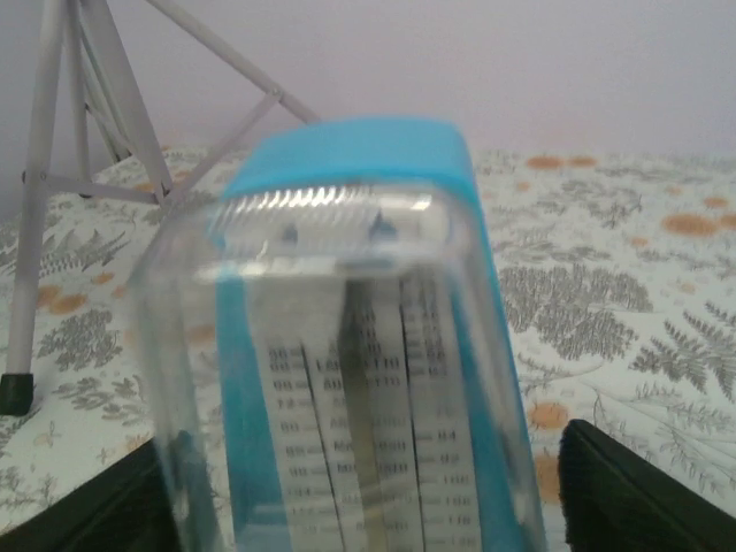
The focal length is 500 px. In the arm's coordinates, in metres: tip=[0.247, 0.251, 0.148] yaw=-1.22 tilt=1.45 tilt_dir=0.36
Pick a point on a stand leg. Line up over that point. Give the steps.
Stand leg: at (14, 401)
Where the gripper would land: (383, 456)
Gap right in the picture ≈ -0.249 m
Gap up in the picture ≈ 0.152 m
Picture right, in the arm's axes = (cos(yaw), sin(yaw)) = (cos(-1.22), sin(-1.22)) = (0.344, -0.939)
Picture up, in the arm's axes = (-sin(yaw), cos(yaw)) = (0.939, 0.344)
Move = gap right * picture right + gap up * picture up = -0.249 * (0.344, -0.939) + 0.152 * (0.939, 0.344) = (0.057, 0.286) m
Target = tip + move = (0.247, 0.251) + (0.057, 0.286) = (0.304, 0.537) m
Length of the move = sqrt(0.057^2 + 0.286^2) = 0.292 m
Lined up before moving (within 0.02 m)? 0.292 >= 0.02, so no
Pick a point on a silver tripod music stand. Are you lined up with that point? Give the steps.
Silver tripod music stand: at (112, 74)
Where the gripper would land: (383, 456)
Gap right in the picture ≈ -0.224 m
Gap up in the picture ≈ 0.368 m
Picture right, in the arm's axes = (cos(yaw), sin(yaw)) = (cos(-1.22), sin(-1.22)) = (0.344, -0.939)
Picture up, in the arm's axes = (-sin(yaw), cos(yaw)) = (0.939, 0.344)
Move = gap right * picture right + gap up * picture up = -0.224 * (0.344, -0.939) + 0.368 * (0.939, 0.344) = (0.268, 0.337) m
Target = tip + move = (0.247, 0.251) + (0.268, 0.337) = (0.515, 0.588) m
Length of the move = sqrt(0.268^2 + 0.337^2) = 0.431 m
Lined up (within 0.02 m)? 0.431 >= 0.02, so no
